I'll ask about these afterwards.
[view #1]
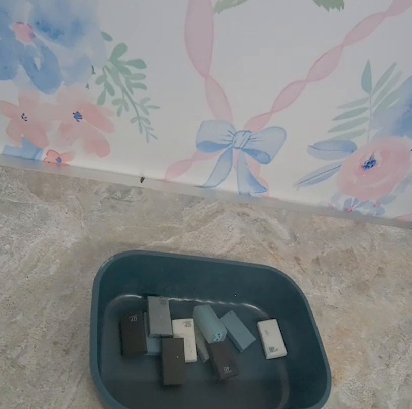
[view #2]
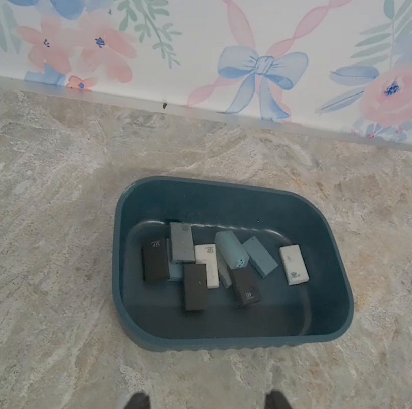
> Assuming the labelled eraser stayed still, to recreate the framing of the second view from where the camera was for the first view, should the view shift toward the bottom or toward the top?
Toward the bottom
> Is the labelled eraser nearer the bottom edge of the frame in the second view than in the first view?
No
